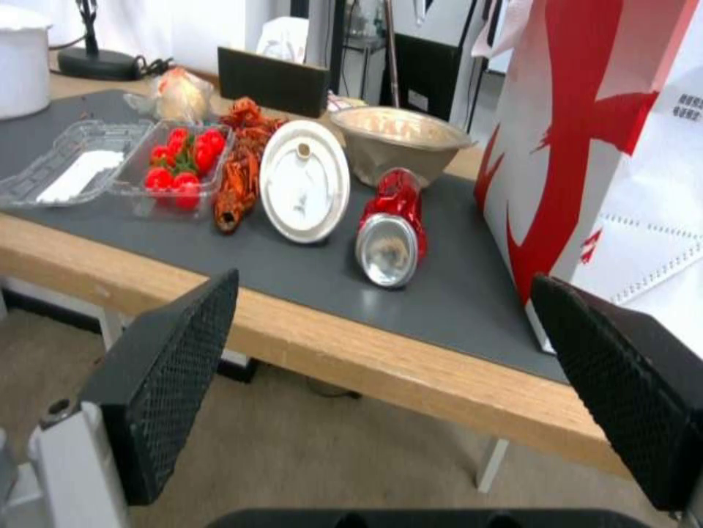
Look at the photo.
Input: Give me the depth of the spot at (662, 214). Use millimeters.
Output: 241 millimeters.
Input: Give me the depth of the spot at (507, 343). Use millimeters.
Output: 301 millimeters.
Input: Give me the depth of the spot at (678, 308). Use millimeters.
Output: 264 millimeters.
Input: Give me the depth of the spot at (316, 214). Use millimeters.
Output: 350 millimeters.
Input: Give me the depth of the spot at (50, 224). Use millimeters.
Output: 324 millimeters.
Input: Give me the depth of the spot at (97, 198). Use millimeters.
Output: 348 millimeters.
